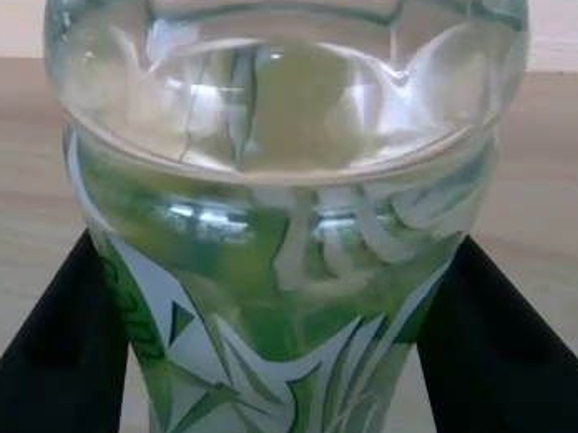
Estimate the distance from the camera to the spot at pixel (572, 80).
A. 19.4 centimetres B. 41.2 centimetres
B.
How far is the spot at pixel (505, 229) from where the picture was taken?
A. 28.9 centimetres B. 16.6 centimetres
A.
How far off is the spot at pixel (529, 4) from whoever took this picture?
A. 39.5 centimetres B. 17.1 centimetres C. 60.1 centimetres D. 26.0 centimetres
A.
